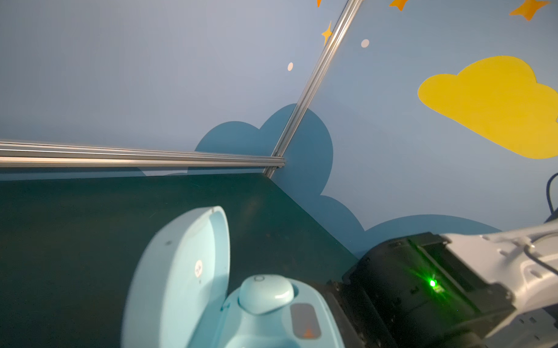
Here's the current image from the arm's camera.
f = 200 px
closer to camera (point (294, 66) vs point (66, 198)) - point (66, 198)
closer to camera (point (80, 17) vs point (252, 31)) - point (80, 17)
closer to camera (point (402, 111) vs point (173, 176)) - point (173, 176)
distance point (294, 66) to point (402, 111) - 0.366 m
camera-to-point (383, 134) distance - 0.694 m
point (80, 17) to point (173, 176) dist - 0.336 m
